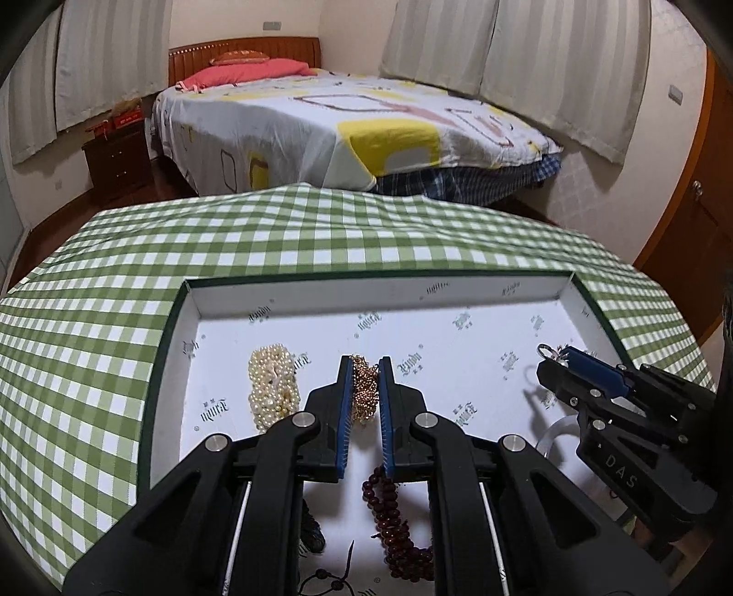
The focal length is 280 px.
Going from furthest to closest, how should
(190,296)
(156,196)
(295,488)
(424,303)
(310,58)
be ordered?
(310,58)
(156,196)
(424,303)
(190,296)
(295,488)

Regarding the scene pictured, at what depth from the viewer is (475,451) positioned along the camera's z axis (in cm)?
6.6

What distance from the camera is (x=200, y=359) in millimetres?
159

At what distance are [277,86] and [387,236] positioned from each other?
1055 millimetres

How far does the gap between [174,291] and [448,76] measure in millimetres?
1807

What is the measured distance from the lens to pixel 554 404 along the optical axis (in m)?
0.162

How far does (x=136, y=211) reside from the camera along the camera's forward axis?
0.314 meters

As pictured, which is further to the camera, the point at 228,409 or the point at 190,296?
the point at 190,296

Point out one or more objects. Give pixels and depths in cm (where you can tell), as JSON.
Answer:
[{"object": "white tray", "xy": [321, 294], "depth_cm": 18.7}, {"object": "green checked tablecloth", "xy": [92, 284]}, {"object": "gold chain", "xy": [364, 390]}]

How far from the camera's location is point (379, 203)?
1.150 ft

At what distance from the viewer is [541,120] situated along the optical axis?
103.7cm

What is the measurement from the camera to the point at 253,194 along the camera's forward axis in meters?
0.318

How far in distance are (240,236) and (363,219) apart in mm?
137

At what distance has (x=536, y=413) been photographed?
6.18 inches

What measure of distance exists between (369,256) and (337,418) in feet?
0.572

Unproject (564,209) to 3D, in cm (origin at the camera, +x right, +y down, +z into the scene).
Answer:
(113.7, -49.9, 127.4)

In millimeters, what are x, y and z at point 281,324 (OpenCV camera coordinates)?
(-58, 19, 186)

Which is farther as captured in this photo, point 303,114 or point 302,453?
point 303,114
